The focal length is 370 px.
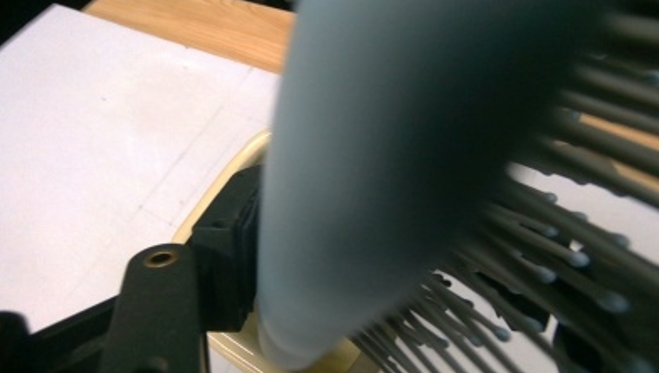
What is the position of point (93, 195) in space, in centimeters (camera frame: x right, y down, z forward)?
(-17.8, 0.7, 27.7)

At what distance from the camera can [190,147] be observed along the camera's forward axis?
28.9 cm

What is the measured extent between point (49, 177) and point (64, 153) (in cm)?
2.3

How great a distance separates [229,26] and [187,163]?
190mm

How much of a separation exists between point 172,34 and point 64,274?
269 millimetres

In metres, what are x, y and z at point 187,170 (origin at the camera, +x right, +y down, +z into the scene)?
(-0.107, -0.012, 0.278)

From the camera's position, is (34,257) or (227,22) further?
(227,22)

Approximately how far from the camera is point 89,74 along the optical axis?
348 millimetres

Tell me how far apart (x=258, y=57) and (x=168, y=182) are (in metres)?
0.157

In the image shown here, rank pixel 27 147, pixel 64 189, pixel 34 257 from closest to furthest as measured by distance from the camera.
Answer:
1. pixel 34 257
2. pixel 64 189
3. pixel 27 147

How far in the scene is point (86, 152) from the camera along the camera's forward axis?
0.300 m

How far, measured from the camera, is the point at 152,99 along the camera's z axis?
32.1 centimetres

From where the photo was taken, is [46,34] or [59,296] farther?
[46,34]

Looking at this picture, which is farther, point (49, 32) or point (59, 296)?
point (49, 32)

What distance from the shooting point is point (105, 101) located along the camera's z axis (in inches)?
12.88

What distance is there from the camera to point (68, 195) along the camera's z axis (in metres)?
0.280

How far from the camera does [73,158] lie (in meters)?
0.298

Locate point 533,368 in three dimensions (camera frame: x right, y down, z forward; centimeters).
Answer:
(10.6, 9.4, 18.7)

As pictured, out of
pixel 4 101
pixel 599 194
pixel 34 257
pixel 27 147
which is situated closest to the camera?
pixel 599 194

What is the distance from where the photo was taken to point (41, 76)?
0.356 meters

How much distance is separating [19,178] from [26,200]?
0.026 meters

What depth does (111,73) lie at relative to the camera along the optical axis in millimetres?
345

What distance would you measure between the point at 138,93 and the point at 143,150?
0.222ft
